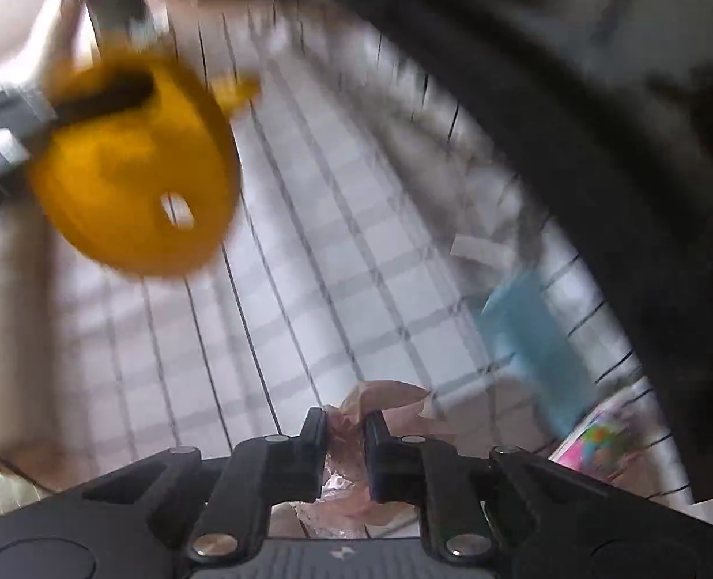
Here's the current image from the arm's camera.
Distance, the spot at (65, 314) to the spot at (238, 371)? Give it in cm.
I get 19.4 centimeters.
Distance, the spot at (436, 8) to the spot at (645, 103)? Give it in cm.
I get 19.8 centimeters.
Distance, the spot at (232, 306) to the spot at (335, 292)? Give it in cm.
I get 9.4 centimeters.
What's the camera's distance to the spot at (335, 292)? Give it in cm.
Around 32.0 centimeters.
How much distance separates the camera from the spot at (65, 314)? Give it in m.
0.346 meters or so.
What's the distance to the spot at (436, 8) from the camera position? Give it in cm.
Roughly 30.0 centimeters.
